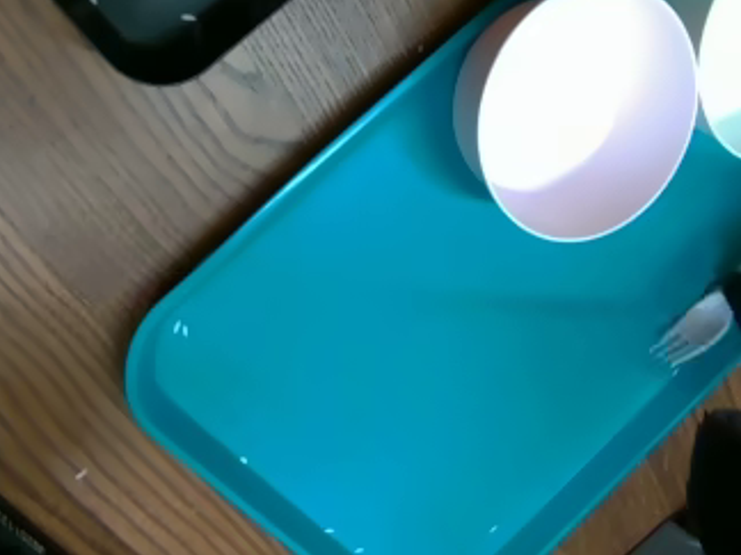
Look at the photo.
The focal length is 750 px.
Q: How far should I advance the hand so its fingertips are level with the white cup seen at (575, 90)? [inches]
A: about 11.0 in
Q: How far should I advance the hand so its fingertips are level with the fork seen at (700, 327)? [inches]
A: about 11.9 in
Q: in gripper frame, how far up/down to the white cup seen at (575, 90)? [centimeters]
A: 5.3 cm down
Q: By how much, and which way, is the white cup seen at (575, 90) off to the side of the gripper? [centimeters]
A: 11.7 cm right
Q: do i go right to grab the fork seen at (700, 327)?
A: yep
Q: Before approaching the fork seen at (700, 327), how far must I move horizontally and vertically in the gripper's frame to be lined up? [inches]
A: 8.9 in right; 8.6 in down
